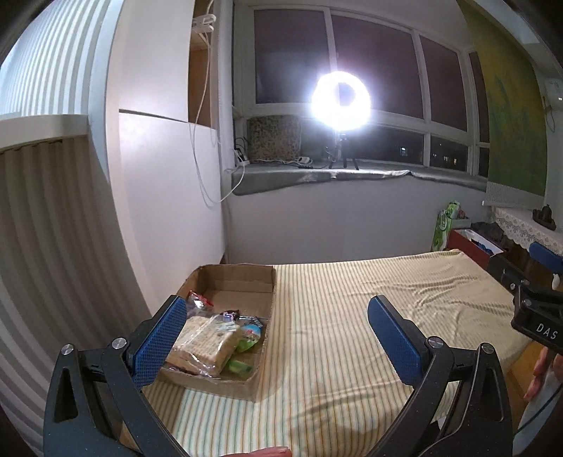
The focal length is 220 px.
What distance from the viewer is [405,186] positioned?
87.7 cm

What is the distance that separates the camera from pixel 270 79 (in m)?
1.31

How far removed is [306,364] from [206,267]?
0.909 ft

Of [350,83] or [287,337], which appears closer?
[287,337]

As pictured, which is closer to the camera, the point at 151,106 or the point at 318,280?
the point at 151,106

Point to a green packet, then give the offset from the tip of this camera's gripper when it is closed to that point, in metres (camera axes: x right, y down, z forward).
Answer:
(246,334), offset (-0.047, 0.118, 0.174)

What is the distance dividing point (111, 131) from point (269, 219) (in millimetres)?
750

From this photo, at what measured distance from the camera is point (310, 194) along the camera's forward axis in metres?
0.89

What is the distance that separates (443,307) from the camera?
1.085ft

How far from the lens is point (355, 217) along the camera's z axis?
36.65 inches

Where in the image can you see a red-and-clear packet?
[199,299]

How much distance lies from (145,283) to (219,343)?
17.9 centimetres

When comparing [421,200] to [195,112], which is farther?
[421,200]

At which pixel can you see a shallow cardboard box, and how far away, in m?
(243,281), 0.437 m

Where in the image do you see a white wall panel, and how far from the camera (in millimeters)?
(169, 193), 432 millimeters

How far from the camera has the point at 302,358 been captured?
283 millimetres

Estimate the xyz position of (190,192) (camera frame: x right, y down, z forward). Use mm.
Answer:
(-239, -117, 558)

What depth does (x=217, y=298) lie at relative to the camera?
0.42m

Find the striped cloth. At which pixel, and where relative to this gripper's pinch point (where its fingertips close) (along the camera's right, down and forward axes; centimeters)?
(352, 316), offset (13.7, 11.6, 22.9)

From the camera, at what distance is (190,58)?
0.63m

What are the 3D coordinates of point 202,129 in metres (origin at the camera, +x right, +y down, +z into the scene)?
(-0.246, -0.345, 0.621)

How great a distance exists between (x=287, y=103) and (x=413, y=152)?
1136 millimetres
